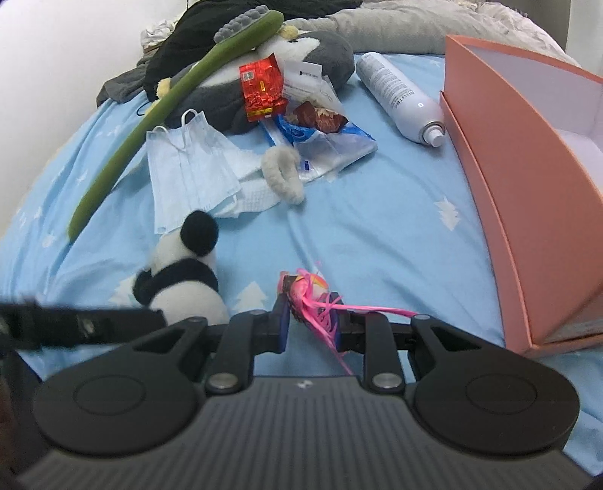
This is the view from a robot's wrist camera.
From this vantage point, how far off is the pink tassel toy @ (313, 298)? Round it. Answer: About 13 centimeters.
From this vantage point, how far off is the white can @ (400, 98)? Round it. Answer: About 29 centimeters.
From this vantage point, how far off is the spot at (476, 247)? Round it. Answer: About 20 centimeters.
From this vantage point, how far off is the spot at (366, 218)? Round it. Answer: About 24 centimeters.
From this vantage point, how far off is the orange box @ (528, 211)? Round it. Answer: About 13 centimeters.
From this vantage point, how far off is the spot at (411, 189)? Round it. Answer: About 25 centimeters.
